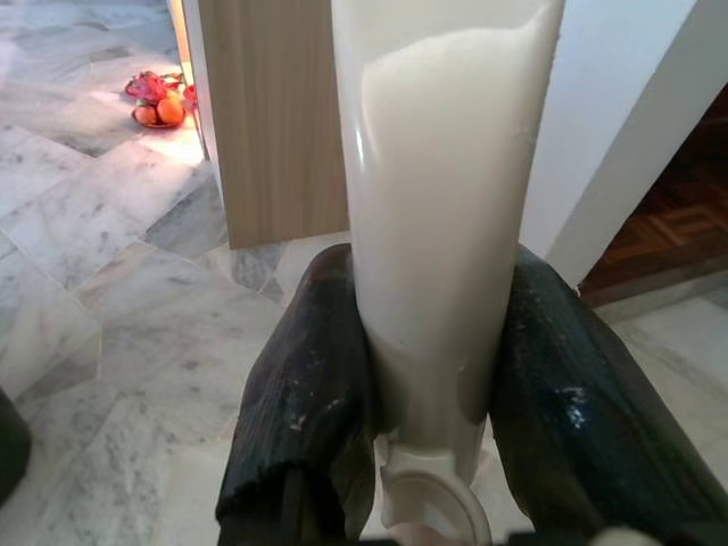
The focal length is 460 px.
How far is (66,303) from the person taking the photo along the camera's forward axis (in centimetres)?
94.7

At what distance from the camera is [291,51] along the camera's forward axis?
82.4cm

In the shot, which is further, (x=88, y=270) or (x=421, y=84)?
(x=88, y=270)

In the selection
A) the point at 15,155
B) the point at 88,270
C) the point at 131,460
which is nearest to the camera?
the point at 131,460

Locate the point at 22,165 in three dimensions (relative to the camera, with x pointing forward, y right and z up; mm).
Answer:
(1234, -922, 277)

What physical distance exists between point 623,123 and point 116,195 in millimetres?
1148

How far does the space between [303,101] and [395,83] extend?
872mm

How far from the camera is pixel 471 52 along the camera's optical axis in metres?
0.076

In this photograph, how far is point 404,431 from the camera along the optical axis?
0.226 ft

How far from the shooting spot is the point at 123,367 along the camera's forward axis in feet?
2.844

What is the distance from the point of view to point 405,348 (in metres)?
0.061

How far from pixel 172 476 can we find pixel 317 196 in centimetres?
63.5

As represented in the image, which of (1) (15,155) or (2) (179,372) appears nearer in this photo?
(2) (179,372)

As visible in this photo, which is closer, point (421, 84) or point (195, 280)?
point (421, 84)

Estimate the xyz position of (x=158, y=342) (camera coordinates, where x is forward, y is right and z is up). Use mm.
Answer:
(906, -407, -146)

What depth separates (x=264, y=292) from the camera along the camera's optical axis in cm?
102.0

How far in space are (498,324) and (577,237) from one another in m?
0.764

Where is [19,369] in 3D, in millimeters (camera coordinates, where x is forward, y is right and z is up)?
(849, -638, -186)

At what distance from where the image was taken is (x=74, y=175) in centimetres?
122.7

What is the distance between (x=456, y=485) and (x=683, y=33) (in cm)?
62.8

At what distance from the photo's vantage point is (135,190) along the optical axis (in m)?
1.215

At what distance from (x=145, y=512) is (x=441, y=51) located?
33.06 inches

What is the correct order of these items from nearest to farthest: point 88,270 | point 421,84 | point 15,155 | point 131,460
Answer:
point 421,84 < point 131,460 < point 88,270 < point 15,155
